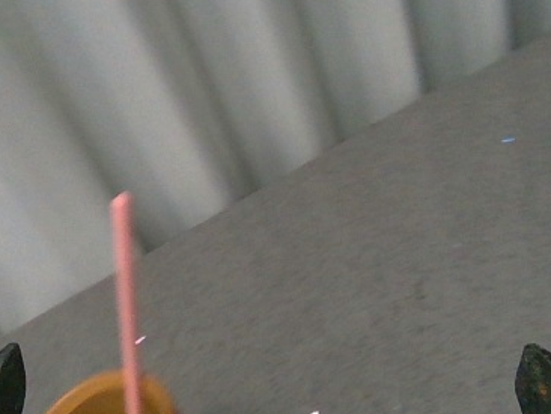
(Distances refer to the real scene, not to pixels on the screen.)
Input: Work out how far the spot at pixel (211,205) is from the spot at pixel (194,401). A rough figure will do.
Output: 24 centimeters.
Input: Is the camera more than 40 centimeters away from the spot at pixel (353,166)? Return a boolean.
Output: True
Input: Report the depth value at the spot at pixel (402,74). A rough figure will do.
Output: 66 centimeters.
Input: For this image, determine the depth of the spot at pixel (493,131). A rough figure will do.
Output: 56 centimeters.
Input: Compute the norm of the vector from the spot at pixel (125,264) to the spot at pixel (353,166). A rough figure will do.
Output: 35 centimeters.
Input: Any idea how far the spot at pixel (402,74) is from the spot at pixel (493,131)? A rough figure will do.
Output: 13 centimeters.
